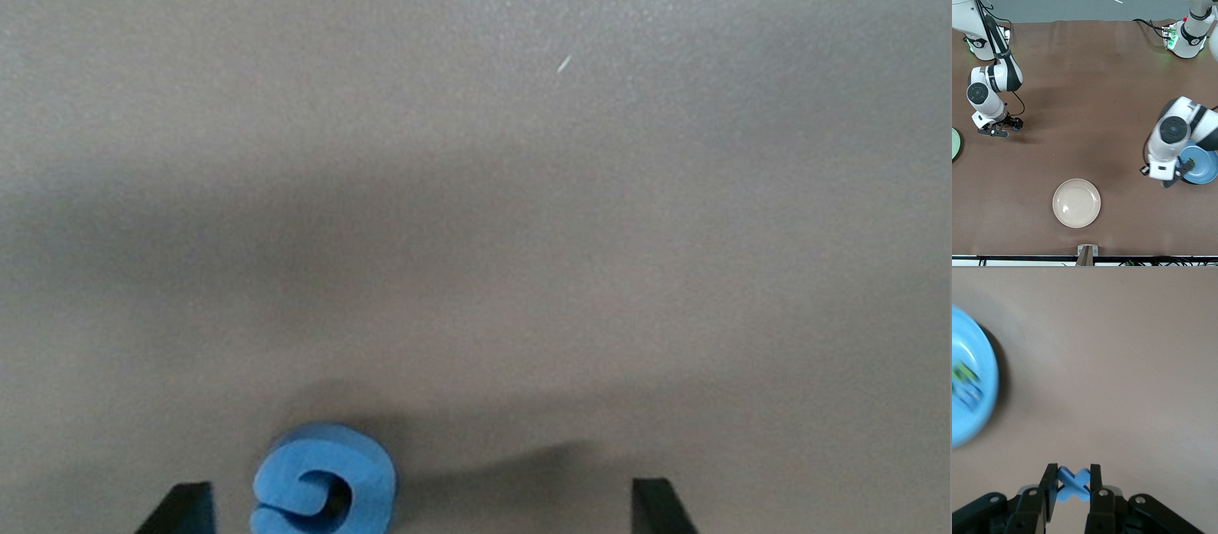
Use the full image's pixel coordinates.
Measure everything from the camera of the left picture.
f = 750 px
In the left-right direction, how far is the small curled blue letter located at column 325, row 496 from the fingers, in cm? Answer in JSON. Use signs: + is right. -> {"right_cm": -2.2}
